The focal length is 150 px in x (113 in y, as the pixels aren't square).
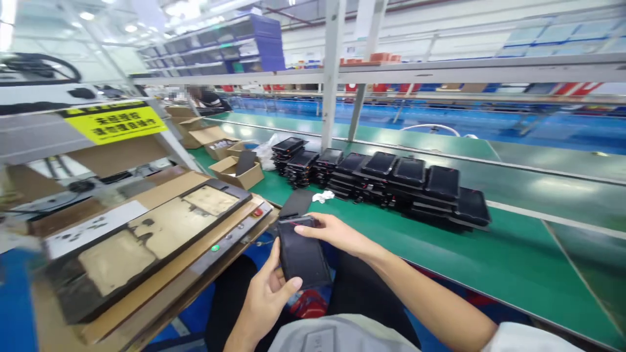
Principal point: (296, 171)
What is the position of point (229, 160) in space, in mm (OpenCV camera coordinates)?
(-337, -75, 774)

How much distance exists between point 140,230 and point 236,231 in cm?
23.6

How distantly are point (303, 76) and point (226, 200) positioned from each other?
2.266 ft

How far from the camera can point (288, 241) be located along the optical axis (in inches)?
12.03

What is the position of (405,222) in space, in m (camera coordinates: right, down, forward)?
(0.401, 0.245, 0.562)

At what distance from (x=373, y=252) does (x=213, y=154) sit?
97.0 cm

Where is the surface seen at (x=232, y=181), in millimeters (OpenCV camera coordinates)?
(-276, 56, 664)

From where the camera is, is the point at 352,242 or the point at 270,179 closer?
the point at 352,242

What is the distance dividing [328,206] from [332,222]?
33.5cm

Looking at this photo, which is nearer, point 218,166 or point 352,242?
point 352,242

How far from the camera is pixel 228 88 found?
5228mm

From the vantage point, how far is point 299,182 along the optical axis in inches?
26.98

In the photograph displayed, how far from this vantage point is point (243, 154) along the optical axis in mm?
739

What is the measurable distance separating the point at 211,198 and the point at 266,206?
0.19m

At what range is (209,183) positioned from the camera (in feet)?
1.82

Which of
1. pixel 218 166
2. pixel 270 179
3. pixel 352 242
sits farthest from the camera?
pixel 270 179

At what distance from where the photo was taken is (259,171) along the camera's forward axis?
2.429ft

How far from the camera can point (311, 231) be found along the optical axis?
0.952 ft

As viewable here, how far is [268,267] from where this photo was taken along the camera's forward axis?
0.29m

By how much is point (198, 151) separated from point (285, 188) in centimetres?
91.8

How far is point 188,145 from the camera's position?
45.26 inches

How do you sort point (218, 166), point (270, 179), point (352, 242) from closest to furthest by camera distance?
point (352, 242)
point (218, 166)
point (270, 179)
